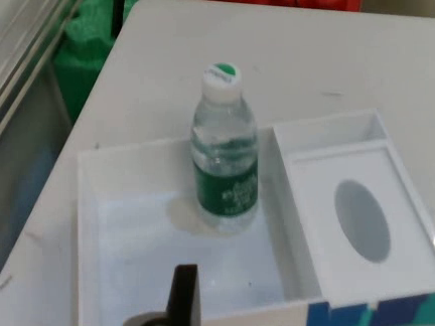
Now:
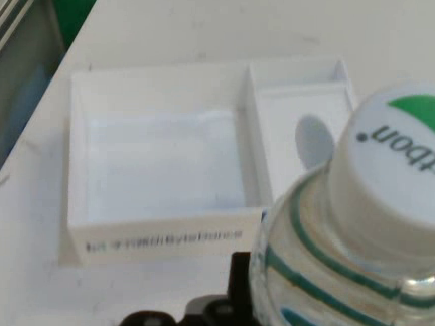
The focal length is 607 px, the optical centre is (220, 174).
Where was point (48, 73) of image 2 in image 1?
[55, 149]
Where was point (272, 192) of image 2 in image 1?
[317, 278]
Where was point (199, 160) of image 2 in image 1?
[225, 240]
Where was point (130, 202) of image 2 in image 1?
[150, 296]
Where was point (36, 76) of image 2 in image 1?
[43, 154]
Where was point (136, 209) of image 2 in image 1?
[158, 304]
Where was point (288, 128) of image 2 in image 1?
[326, 198]
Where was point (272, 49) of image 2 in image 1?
[294, 109]
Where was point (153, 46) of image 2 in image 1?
[164, 116]
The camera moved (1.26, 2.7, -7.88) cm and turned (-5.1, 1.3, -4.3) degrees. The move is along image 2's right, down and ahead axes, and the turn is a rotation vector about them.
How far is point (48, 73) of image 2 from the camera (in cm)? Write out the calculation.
Match in image 1: (55, 149)
Lens distortion: small
With the camera's turn undone = (55, 149) rotated by (5.1, -1.3, 4.3) degrees = (43, 81)
Shift in y = 81 - 73 = 8 px, too small to triangulate
Depth by eye: about 125.6 cm
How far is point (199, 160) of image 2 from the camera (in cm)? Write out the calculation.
Match in image 1: (225, 240)
Lens distortion: small
With the camera's turn undone = (225, 240) rotated by (5.1, -1.3, 4.3) degrees = (208, 185)
Shift in y = 185 - 160 = 25 px
Pixels from centre = 185 - 174 = 11 px
Depth = (focal length * move down - pixels from centre * move ahead) / shift = (607 * 2.7 - 11 * (-7.88)) / 25 = (1638.9 - (-86.68)) / 25 = 1725.58 / 25 = 69.0 cm
